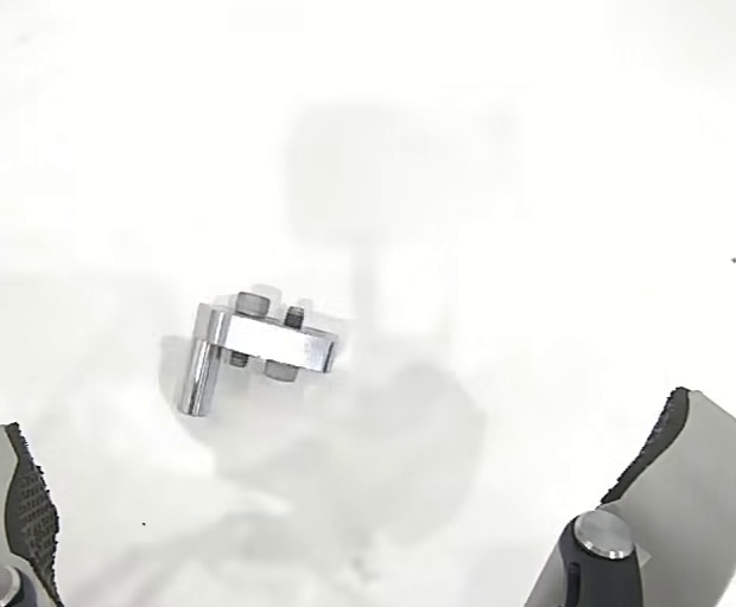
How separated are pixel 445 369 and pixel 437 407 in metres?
0.013

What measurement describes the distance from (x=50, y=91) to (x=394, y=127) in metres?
0.105

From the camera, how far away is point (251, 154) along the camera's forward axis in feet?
0.594

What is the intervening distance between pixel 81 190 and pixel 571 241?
153mm

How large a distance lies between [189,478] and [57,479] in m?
0.044

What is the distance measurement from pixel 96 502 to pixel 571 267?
0.174 meters

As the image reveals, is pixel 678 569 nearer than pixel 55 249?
Yes

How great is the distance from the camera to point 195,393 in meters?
0.183

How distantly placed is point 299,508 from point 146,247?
98 millimetres

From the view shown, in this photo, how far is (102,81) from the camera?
0.178 metres

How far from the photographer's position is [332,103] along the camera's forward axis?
0.594ft

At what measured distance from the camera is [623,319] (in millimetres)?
185

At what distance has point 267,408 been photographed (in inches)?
7.26

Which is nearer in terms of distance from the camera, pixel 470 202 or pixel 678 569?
pixel 678 569

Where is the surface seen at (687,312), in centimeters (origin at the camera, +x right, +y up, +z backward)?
(10.1, -0.3, -18.6)

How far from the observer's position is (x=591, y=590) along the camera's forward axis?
74 millimetres

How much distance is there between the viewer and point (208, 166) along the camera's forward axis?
0.181 m

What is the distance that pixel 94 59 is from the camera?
17.8 centimetres

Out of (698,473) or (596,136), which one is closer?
(698,473)

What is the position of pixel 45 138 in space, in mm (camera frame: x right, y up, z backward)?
(-101, 50, -178)

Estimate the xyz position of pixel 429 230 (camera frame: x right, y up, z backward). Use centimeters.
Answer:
(1.7, 2.2, -18.3)
